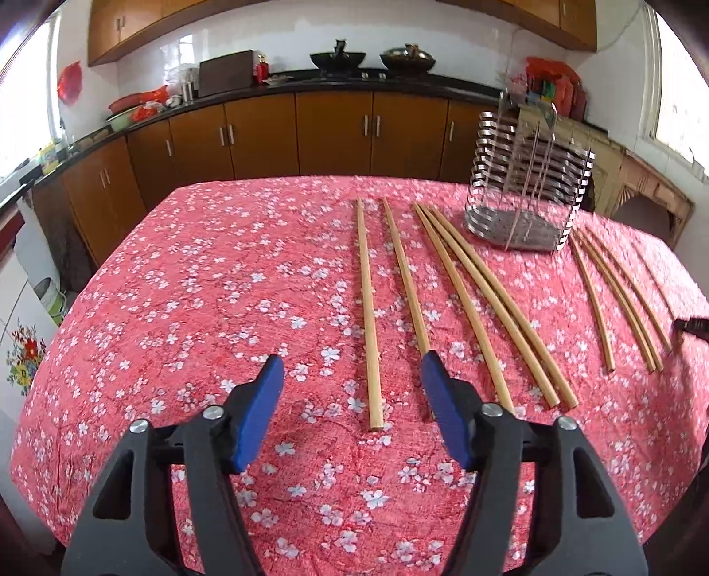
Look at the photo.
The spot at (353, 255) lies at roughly 25 cm from the camera.
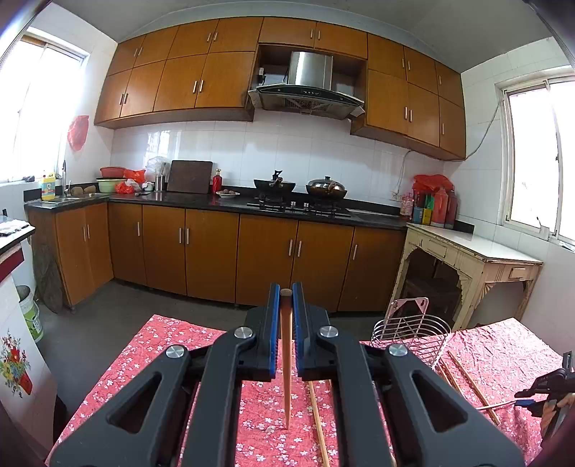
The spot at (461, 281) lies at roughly 78 cm from the camera.
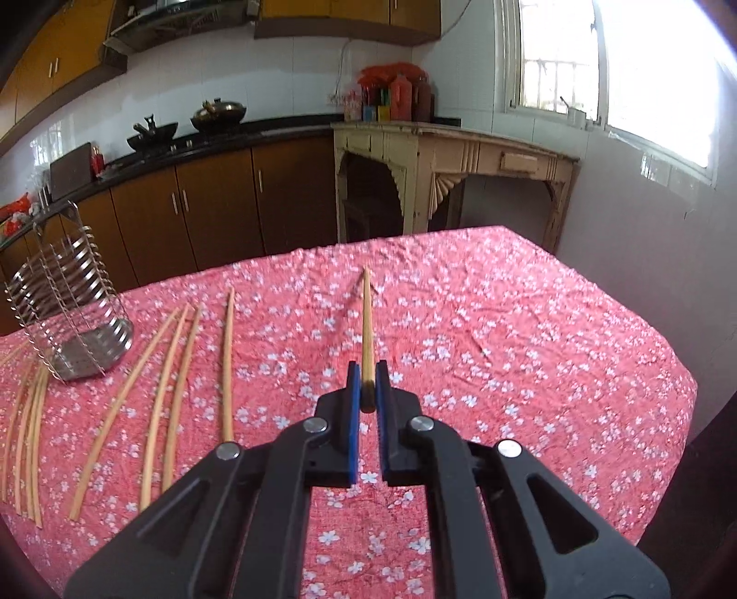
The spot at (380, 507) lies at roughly 14 cm from the camera.
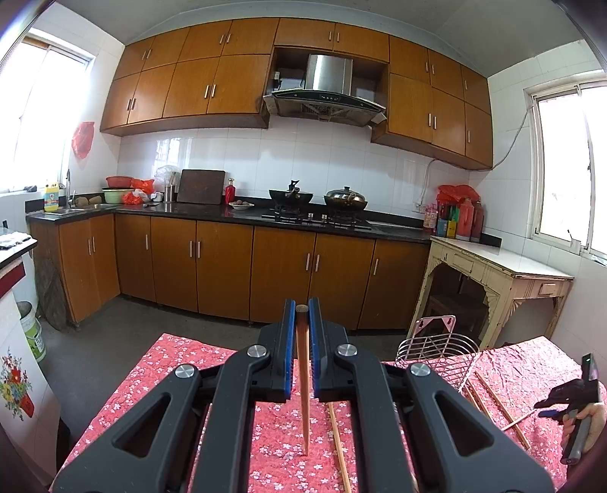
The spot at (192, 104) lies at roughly 136 cm from the camera.
